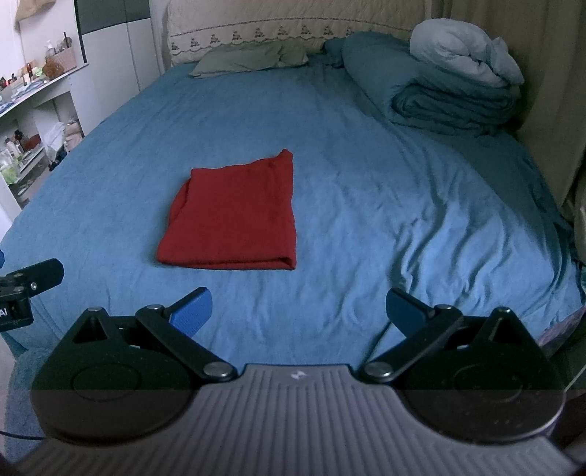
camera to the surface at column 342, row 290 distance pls 15.1 in
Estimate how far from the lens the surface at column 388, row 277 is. 15.8 in
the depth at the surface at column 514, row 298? 14.2 in
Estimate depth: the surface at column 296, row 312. 14.1 in
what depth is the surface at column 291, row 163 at 24.1 in
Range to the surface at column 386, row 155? 26.2 in
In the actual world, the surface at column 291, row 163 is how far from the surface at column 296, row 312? 14.4 in
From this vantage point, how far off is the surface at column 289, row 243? 17.2 in
